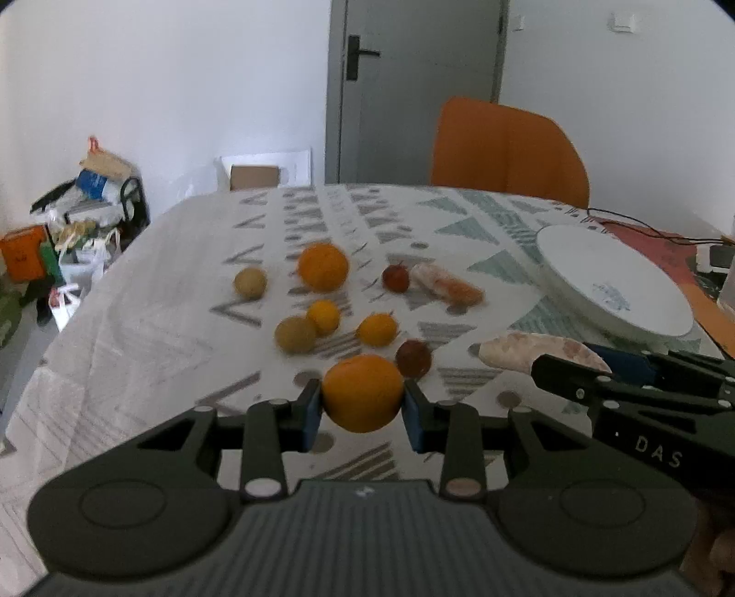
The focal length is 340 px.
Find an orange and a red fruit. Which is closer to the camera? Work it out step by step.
Orange: at (363, 388), depth ~ 13.3 cm
Red fruit: at (396, 280), depth ~ 28.7 cm
Depths: 13.3 < 28.7
Answer: orange
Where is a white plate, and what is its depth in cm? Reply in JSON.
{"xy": [621, 291], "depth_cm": 31.5}
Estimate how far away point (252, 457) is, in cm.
7.0
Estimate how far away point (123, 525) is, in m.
0.039
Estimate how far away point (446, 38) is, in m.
1.250
